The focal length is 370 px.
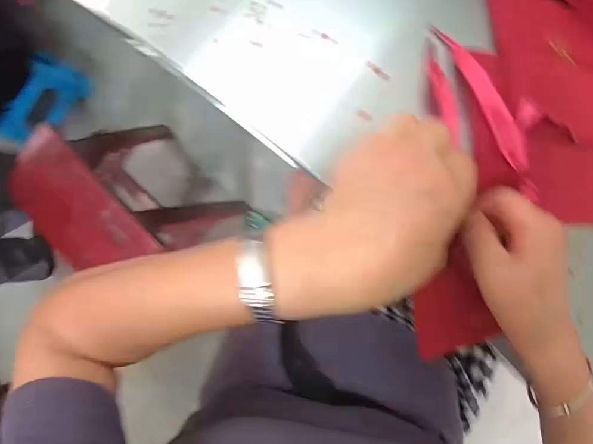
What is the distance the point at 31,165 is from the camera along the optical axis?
1.717 feet

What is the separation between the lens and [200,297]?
7.53 inches

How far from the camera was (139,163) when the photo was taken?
3.069ft

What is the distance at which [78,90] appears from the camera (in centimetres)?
90.1

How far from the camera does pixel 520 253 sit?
0.629ft

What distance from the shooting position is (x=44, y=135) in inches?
20.51

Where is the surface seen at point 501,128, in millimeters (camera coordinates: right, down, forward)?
(147, -71, 229)

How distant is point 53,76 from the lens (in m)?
0.858

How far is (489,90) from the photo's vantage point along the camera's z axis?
229 millimetres

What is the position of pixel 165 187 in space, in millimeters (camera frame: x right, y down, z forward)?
(-346, -97, 928)

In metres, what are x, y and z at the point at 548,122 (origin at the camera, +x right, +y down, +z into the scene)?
(0.202, -0.086, 0.236)

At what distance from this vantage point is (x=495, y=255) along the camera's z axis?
0.199m
